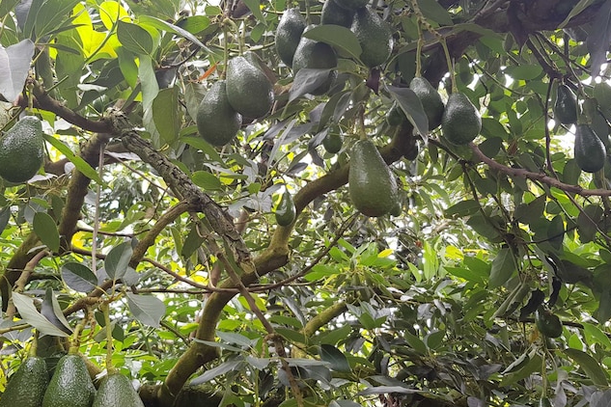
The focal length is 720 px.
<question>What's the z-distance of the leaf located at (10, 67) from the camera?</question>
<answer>About 0.783 metres from the camera.</answer>
